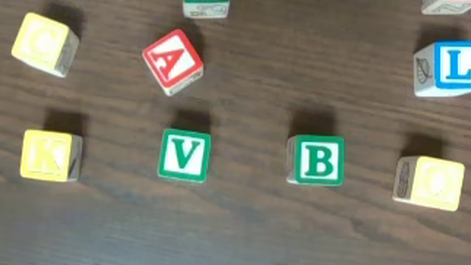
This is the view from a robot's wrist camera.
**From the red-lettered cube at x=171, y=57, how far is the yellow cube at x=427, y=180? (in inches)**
6.9

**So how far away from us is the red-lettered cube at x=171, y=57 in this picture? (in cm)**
29.8

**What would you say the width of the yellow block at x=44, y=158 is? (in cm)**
3.1

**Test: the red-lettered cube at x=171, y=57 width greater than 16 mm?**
yep

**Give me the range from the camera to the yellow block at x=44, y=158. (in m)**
0.298

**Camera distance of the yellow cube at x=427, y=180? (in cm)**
29.2

